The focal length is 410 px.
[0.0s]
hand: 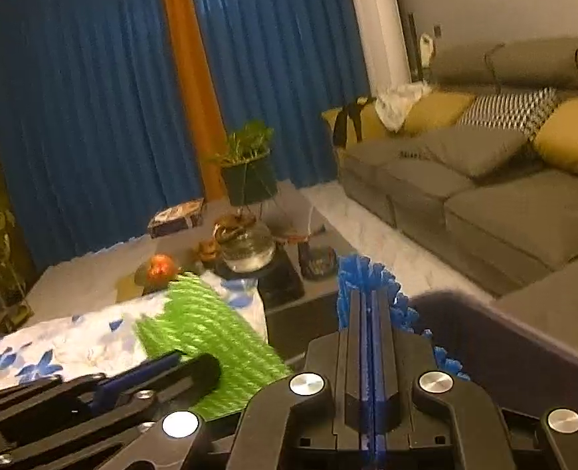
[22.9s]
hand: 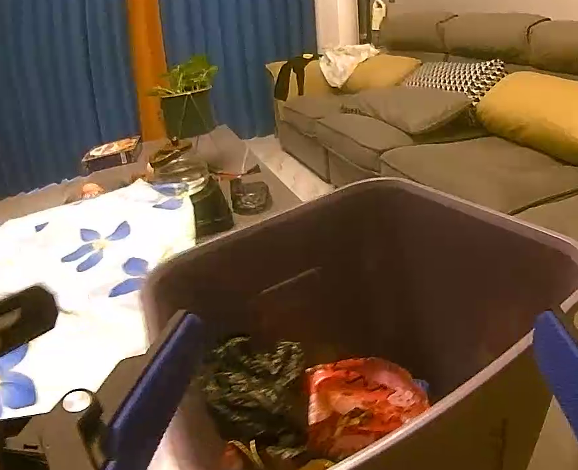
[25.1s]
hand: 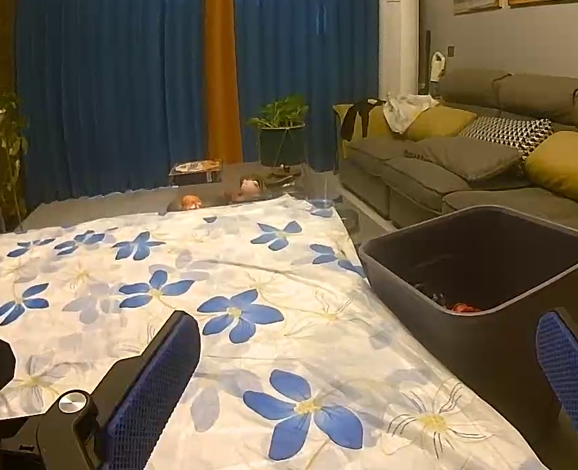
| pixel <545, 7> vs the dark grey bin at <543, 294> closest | the dark grey bin at <543, 294> |
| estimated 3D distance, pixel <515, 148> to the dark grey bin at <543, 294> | 1.76 m |
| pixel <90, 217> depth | 2.82 m |
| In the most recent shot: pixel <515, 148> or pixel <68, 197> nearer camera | pixel <515, 148> |
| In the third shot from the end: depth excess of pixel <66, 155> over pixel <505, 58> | 1.15 m |
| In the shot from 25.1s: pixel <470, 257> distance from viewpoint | 0.56 m |
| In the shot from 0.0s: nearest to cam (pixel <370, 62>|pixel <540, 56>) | pixel <540, 56> |
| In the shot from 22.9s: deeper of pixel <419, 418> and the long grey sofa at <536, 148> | the long grey sofa at <536, 148> |
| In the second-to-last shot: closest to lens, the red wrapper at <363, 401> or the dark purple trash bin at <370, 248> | the red wrapper |
